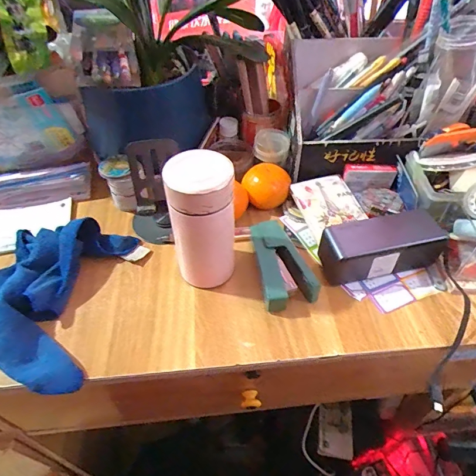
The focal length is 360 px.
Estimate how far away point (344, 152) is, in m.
0.43
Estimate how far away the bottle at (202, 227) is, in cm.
37.9
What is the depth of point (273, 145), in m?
0.51
